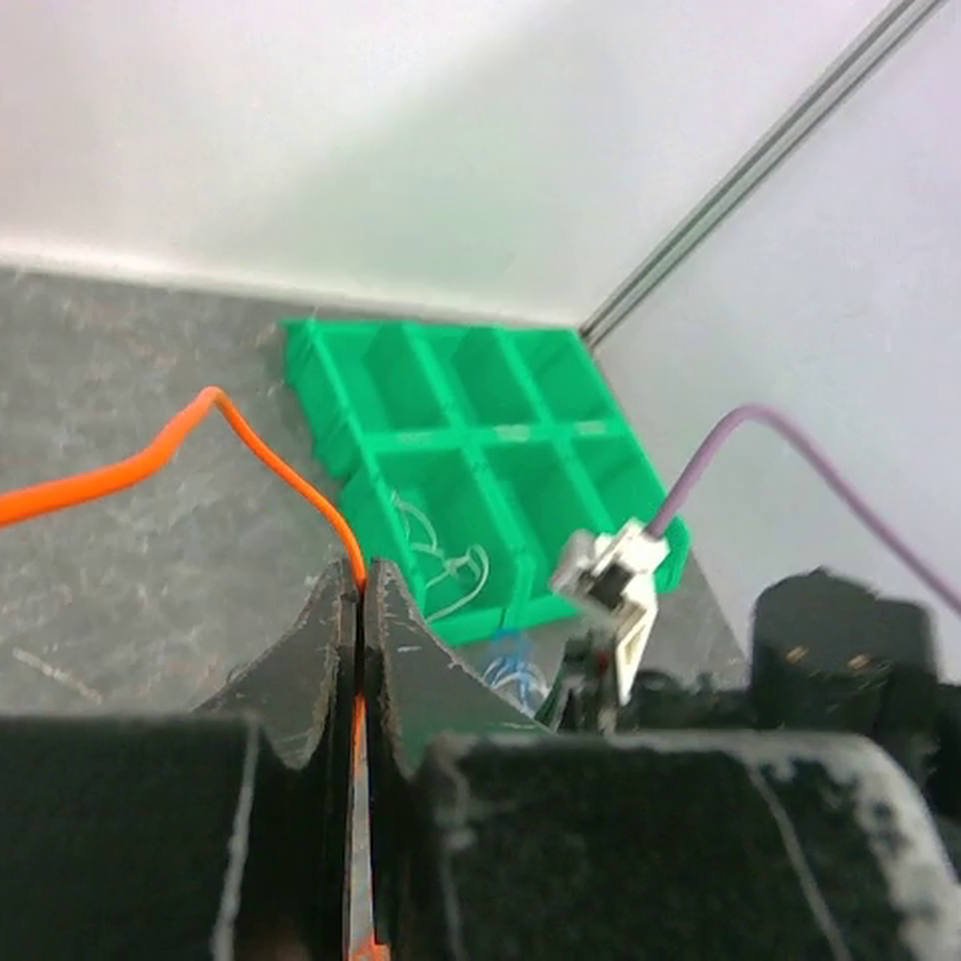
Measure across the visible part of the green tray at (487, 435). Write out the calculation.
True size ≈ 33.2 cm
Edges: (403, 322), (568, 616)
Size in pixels = √((568 - 403)² + (616 - 322)²) = 337 px
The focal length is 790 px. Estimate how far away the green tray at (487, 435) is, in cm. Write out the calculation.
Distance from the camera = focal length × true size / size in pixels = 790 × 33.2 / 337 = 77.8 cm
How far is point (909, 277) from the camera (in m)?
0.785
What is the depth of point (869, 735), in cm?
32.3
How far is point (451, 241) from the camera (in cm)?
90.2
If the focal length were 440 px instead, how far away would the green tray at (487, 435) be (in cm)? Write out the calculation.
Distance from the camera = focal length × true size / size in pixels = 440 × 33.2 / 337 = 43.3 cm
